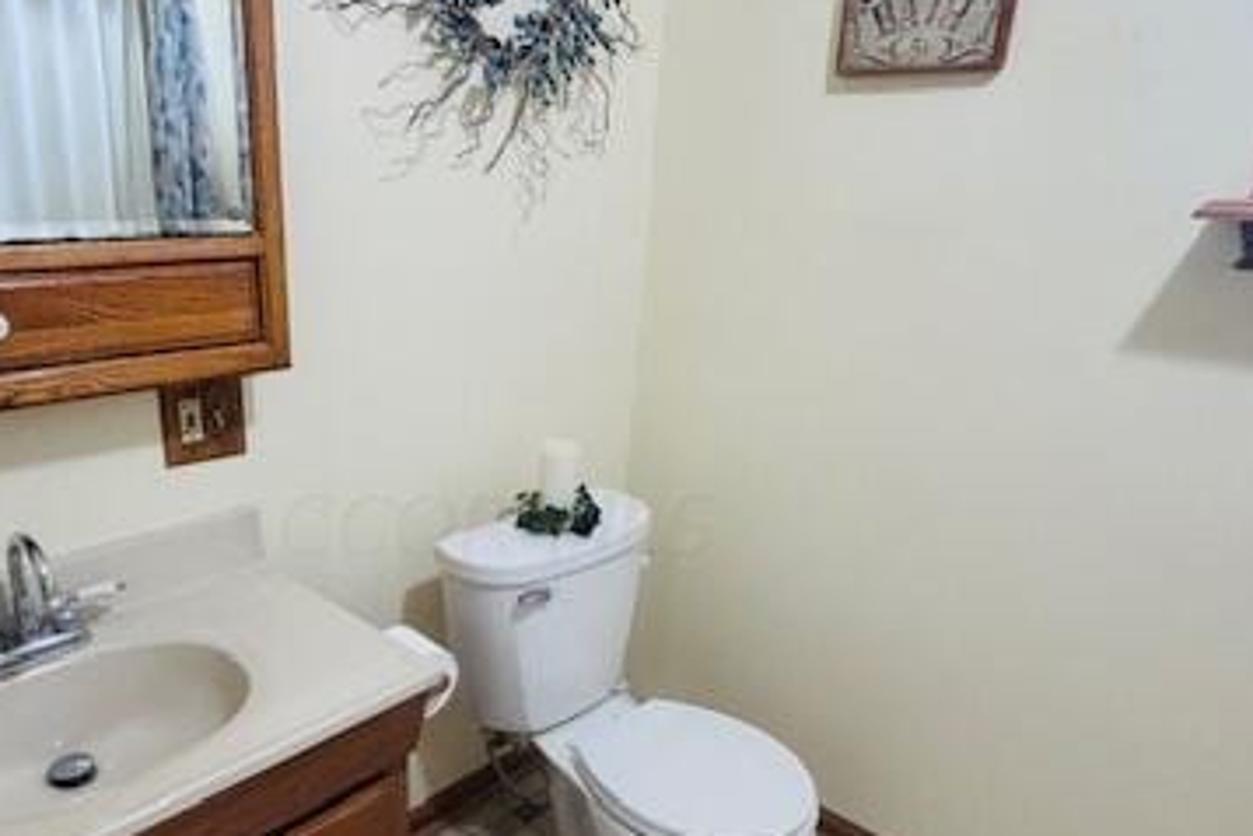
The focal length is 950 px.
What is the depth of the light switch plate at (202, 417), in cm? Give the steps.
Endpoints: (202, 380), (202, 463)
Real size ≈ 12.0 cm
Size in pixels = 463 − 380 = 83 px
Depth = focal length × real size ÷ size in pixels = 950 × 12.0 ÷ 83 = 137.3 cm
